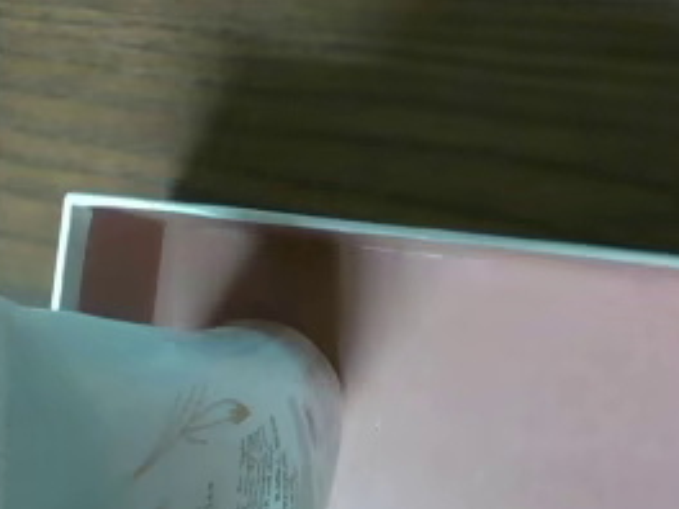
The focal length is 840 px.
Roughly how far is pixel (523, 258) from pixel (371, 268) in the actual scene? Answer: 4.2 cm
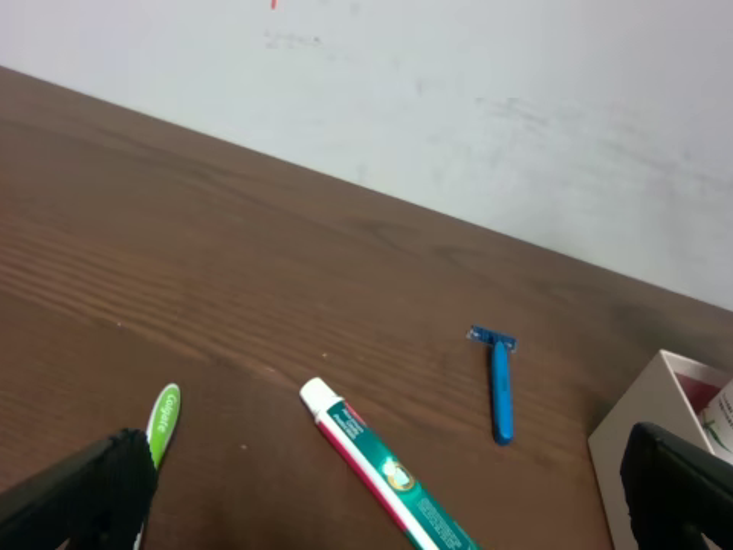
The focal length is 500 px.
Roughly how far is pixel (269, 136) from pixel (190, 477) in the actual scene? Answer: 44.4 cm
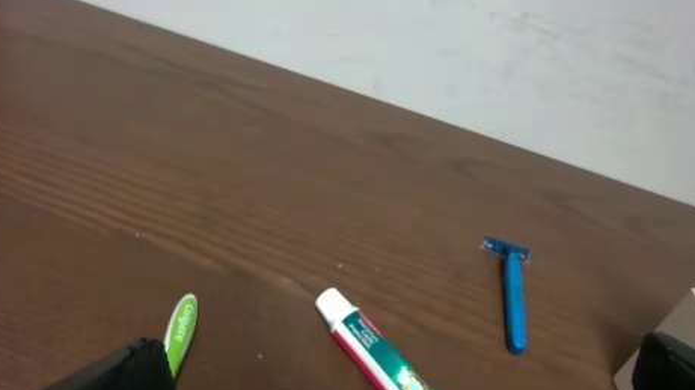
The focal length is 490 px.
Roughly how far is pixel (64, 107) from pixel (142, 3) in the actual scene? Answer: 24.0 cm
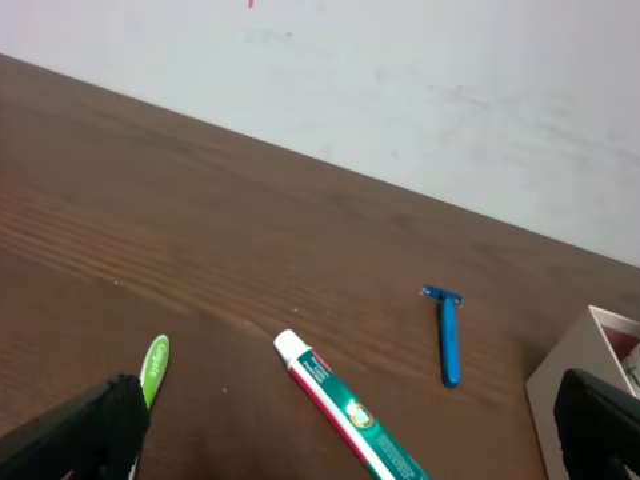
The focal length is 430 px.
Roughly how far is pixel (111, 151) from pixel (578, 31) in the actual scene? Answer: 54.2 cm
